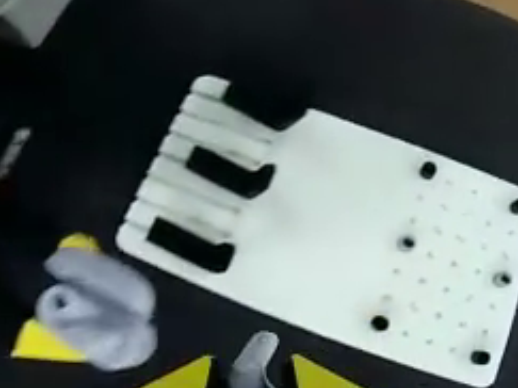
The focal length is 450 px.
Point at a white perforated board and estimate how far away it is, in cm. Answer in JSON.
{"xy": [325, 265], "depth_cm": 31.2}
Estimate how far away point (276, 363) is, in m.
0.299
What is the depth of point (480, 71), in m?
0.359
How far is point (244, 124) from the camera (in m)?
0.348
